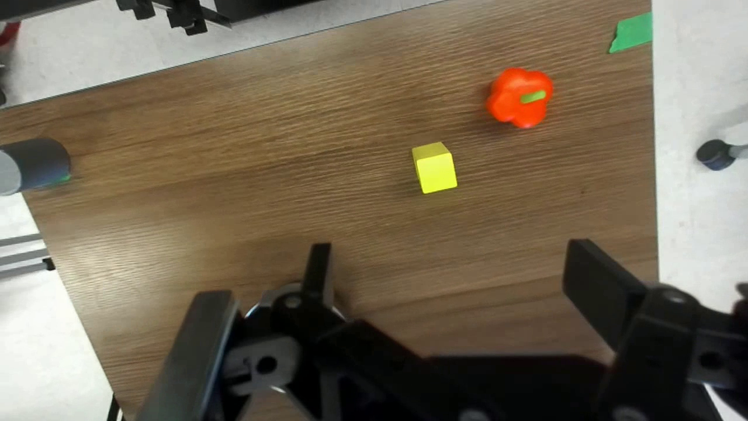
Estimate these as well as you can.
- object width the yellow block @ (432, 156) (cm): 3.5
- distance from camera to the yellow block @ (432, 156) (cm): 38.6
